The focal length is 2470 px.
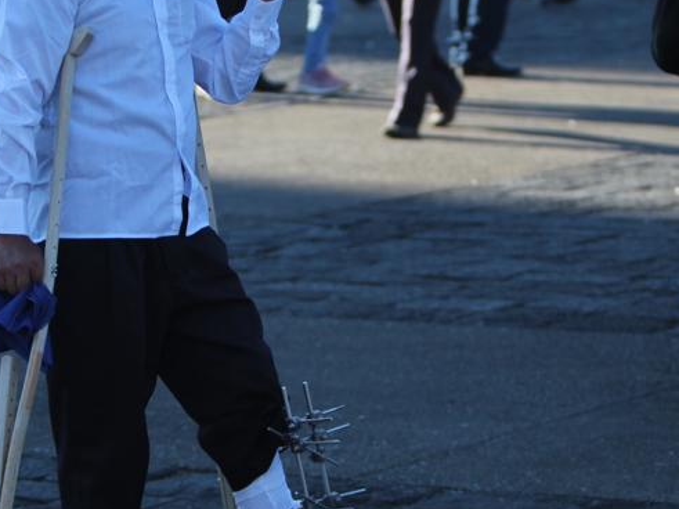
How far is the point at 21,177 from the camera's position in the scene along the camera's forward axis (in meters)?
5.06

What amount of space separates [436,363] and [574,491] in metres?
1.68

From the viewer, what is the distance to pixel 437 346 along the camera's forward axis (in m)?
8.33

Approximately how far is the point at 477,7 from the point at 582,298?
20.8ft

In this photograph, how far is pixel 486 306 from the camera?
8938 mm

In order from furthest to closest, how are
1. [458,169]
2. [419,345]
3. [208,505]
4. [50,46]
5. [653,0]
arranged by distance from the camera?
[653,0] → [458,169] → [419,345] → [208,505] → [50,46]

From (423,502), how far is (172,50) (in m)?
1.68

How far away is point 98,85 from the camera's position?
5.18 meters

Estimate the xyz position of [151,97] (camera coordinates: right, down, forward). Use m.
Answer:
(-0.40, -0.33, 5.23)

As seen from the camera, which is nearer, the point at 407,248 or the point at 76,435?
the point at 76,435

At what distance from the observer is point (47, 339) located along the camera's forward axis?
515cm

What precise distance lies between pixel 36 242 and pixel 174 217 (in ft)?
1.00

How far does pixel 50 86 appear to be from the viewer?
510 cm

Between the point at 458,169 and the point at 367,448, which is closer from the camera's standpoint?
the point at 367,448

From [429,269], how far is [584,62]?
658 centimetres

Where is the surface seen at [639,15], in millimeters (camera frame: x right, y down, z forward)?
(2250, -1792, 18655)

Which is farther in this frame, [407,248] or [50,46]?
[407,248]

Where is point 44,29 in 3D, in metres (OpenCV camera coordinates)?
(-0.61, -0.46, 5.07)

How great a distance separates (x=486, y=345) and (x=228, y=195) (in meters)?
3.27

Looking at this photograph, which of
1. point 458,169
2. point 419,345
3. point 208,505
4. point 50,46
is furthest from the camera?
point 458,169

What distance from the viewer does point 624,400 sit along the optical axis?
24.7 feet

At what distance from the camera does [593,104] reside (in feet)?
46.0

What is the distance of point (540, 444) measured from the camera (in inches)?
275
